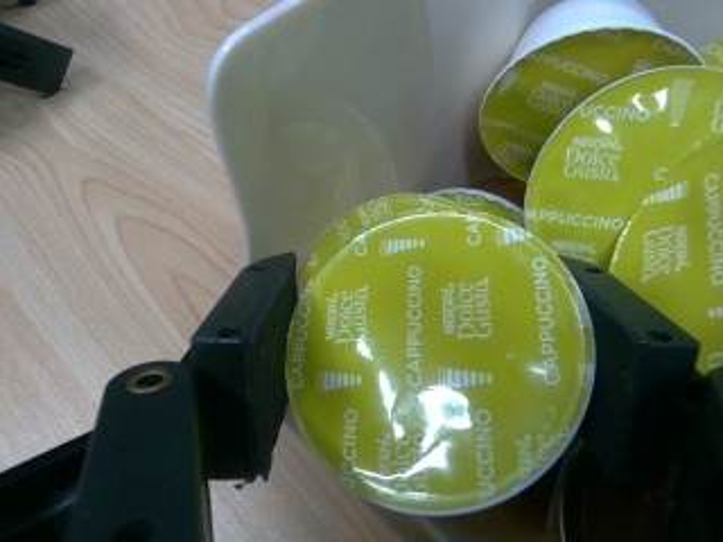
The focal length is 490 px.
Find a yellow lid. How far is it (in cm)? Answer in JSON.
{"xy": [441, 335], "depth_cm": 8.1}
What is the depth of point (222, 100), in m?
0.08
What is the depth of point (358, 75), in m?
0.10
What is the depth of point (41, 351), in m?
0.17
